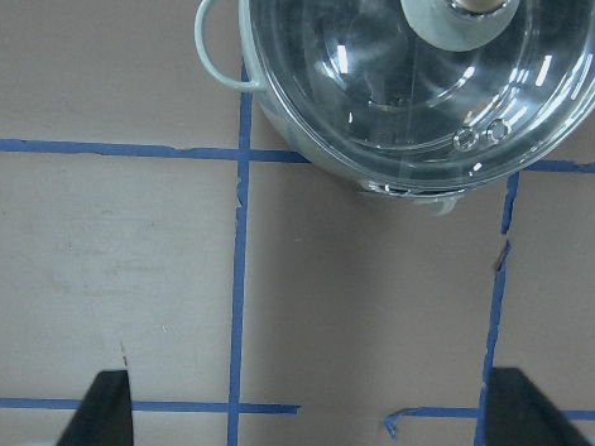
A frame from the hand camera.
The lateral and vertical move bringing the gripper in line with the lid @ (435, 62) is 11.2 cm to the right and 11.1 cm up.
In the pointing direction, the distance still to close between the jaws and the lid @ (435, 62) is 32.5 cm.
